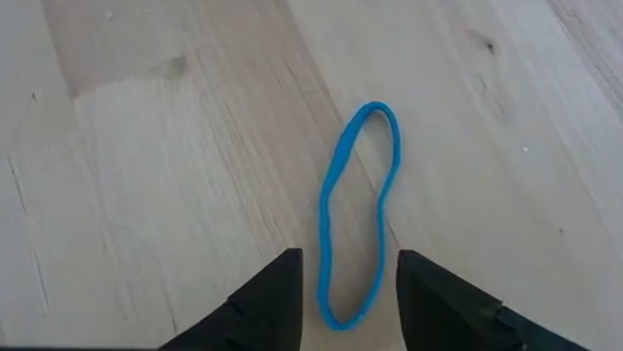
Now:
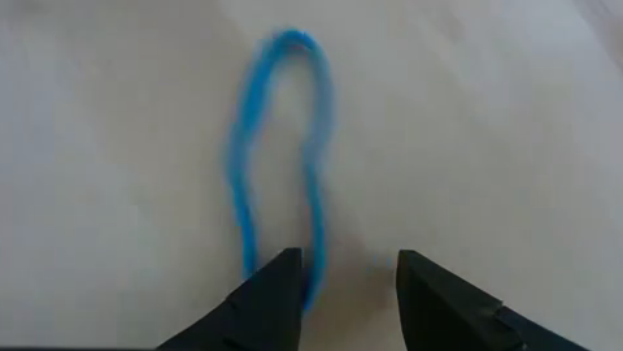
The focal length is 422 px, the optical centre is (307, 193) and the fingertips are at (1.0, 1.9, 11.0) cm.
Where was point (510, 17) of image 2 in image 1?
[548, 99]
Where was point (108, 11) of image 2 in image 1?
[236, 75]
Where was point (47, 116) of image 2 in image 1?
[181, 152]
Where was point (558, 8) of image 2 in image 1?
[588, 93]
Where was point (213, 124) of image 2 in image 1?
[309, 170]
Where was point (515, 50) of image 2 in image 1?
[550, 126]
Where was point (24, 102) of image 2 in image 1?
[165, 139]
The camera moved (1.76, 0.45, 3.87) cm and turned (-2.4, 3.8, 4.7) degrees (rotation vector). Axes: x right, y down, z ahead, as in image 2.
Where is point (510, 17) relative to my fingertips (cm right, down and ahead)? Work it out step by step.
Match in image 1: (548, 99)
Lens distortion: small
Without the rotation = (548, 99) rotated by (2.4, -3.8, -4.7) degrees = (506, 66)
Parallax in y = 66 - 17 = 49 px
Pixels from centre = 66 - 193 = -127 px
Depth = (focal length * move down - pixels from centre * move ahead) / parallax = (422 * 0.45 - (-127) * 3.87) / 49 = (189.9 - (-491.49)) / 49 = 681.39 / 49 = 13.9 cm
Right of the camera ~ 6.8 cm
Down from the camera ~ -5.9 cm
From the fingertips = (right, down, depth) - fingertips = (6.8, -5.9, 13.9) - (1.0, 1.9, 11.0) = (5.8, -7.8, 2.9) cm
Would closing now pinch that exact spot? no
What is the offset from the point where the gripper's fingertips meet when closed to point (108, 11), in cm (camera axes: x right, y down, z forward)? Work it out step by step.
Match in image 1: (236, 75)
Lens distortion: small
Without the rotation = (236, 75) rotated by (2.4, -3.8, -4.7) degrees = (195, 61)
Parallax in x = 195 - 108 = 87 px
Pixels from centre = 195 - 307 = -112 px
Depth = (focal length * move right - pixels from centre * move ahead) / parallax = (422 * 1.76 - (-112) * 3.87) / 87 = (742.72 - (-433.44)) / 87 = 1176.16 / 87 = 13.5 cm
Right of the camera ~ -6.5 cm
Down from the camera ~ -6.0 cm
From the fingertips = (right, down, depth) - fingertips = (-6.5, -6.0, 13.5) - (1.0, 1.9, 11.0) = (-7.5, -7.9, 2.5) cm
Would closing now pinch that exact spot? no
